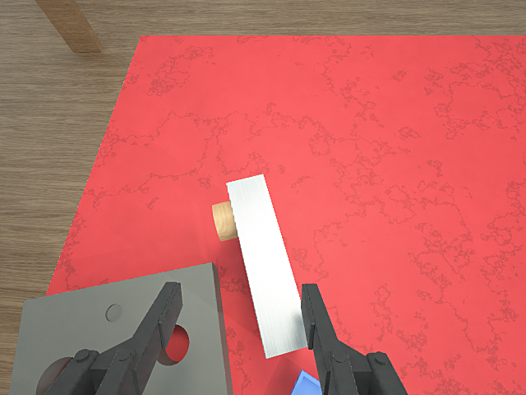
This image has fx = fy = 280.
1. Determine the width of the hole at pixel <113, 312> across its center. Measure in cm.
1.5
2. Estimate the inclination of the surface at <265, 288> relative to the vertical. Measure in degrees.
90
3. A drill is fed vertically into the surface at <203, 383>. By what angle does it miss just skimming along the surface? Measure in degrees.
90
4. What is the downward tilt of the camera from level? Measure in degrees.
65
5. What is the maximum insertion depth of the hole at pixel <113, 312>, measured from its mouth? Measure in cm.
0.3
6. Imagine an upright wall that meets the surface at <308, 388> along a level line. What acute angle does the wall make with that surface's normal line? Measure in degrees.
0
